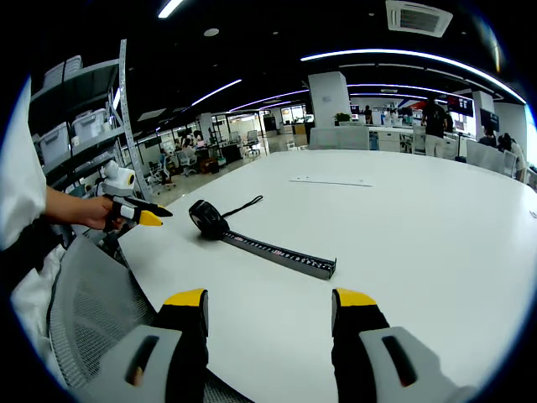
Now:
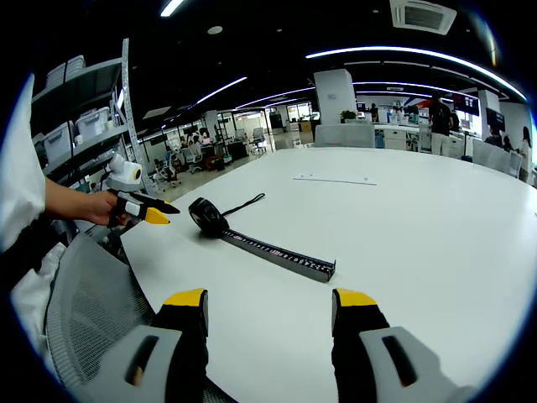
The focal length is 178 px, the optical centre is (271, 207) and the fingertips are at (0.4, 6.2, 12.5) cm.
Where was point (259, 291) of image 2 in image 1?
[262, 290]
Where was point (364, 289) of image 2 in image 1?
[363, 289]
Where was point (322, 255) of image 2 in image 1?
[322, 254]
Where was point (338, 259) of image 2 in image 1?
[338, 257]
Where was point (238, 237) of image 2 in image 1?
[239, 238]
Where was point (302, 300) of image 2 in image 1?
[304, 297]
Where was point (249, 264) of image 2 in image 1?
[250, 264]
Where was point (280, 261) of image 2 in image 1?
[282, 261]
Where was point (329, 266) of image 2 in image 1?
[330, 264]
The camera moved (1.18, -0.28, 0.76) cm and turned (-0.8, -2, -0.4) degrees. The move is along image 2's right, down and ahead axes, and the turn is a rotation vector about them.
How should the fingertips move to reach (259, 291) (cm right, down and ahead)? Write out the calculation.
In image 1: (262, 290)
Lens distortion: small
With the camera's turn undone = (262, 290) rotated by (0.8, 2, 0.4) degrees = (268, 287)
Disparity in x = 268 − 259 = 9 px, too small to triangulate
Depth by eye ≈ 23.8 cm
Right of the camera ≈ -1.8 cm
Down from the camera ≈ 12.3 cm
Offset = (right, down, depth) − fingertips = (-1.8, 12.3, 23.8) − (0.4, 6.2, 12.5) = (-2.2, 6.1, 11.3) cm
Between the fingers? no
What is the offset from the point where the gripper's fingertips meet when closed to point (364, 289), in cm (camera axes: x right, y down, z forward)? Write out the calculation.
In image 1: (363, 289)
Lens distortion: too large to triangulate
Depth by eye ≈ 20.1 cm
Right of the camera ≈ 12.7 cm
Down from the camera ≈ 11.3 cm
Offset = (right, down, depth) − fingertips = (12.7, 11.3, 20.1) − (0.4, 6.2, 12.5) = (12.3, 5.1, 7.6) cm
Between the fingers? no
